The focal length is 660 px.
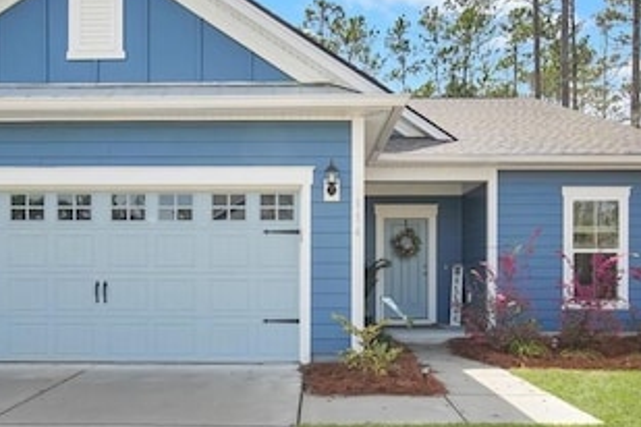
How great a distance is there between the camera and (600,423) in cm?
527

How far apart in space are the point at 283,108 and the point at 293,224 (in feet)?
4.56

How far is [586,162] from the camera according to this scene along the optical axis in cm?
1068

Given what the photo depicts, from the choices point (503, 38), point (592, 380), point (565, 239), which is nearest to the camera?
point (592, 380)

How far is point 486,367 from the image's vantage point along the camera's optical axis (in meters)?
8.18

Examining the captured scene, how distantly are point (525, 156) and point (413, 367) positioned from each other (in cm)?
479

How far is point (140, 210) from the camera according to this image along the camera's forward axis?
822cm

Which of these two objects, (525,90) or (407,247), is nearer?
(407,247)

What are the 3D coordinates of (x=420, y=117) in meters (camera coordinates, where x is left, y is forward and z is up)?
(-1.71, 11.60, 1.62)

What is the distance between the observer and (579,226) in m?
10.9

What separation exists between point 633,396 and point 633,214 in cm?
518

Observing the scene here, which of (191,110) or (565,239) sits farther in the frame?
(565,239)

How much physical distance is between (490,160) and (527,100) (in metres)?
4.96

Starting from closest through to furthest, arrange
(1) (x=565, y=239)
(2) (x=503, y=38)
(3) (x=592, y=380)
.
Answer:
(3) (x=592, y=380) < (1) (x=565, y=239) < (2) (x=503, y=38)

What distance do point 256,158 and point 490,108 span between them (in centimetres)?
744

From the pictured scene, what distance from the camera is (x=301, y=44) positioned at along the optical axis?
326 inches

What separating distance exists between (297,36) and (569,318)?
5726mm

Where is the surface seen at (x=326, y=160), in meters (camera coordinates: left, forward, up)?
(-0.08, 8.15, 0.62)

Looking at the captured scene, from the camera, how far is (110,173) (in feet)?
26.7

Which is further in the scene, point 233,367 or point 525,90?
point 525,90

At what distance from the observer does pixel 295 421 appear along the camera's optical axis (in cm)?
537

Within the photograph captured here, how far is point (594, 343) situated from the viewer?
946cm

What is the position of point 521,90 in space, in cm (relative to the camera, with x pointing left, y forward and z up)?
(-874, 2949, 525)
